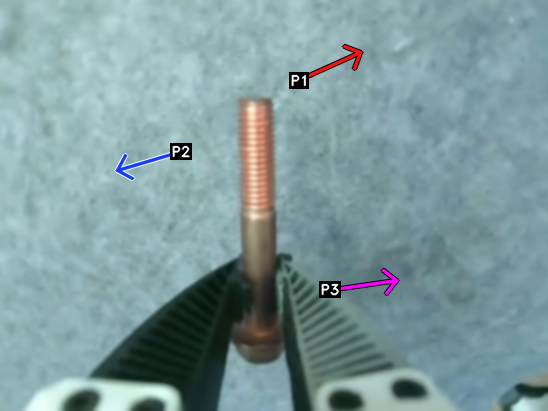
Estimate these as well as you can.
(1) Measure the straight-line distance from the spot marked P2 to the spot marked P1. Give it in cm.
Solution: 10.0
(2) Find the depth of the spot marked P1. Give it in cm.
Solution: 13.8
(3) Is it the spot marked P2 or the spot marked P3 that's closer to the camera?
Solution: spot marked P2
